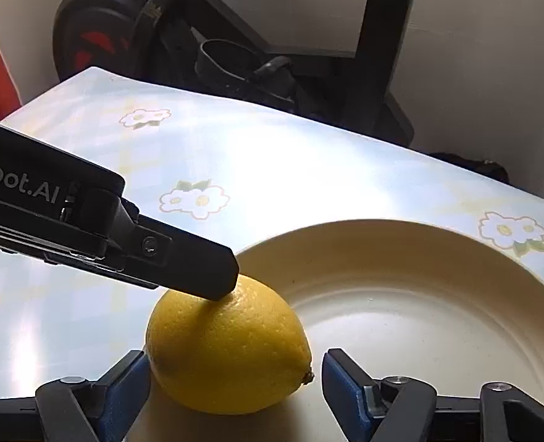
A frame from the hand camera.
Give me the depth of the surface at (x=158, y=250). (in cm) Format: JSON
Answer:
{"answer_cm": 12.7}
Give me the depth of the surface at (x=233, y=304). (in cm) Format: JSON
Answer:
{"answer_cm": 13.5}
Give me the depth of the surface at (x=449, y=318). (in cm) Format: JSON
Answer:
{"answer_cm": 20.3}
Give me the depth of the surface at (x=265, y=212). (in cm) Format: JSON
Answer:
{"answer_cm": 28.1}
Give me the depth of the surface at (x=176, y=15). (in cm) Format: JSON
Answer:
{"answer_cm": 76.7}
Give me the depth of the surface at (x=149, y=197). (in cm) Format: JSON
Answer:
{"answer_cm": 30.0}
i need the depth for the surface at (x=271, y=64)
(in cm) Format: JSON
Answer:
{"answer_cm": 53.5}
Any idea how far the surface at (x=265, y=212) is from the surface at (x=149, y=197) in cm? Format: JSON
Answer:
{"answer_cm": 8.0}
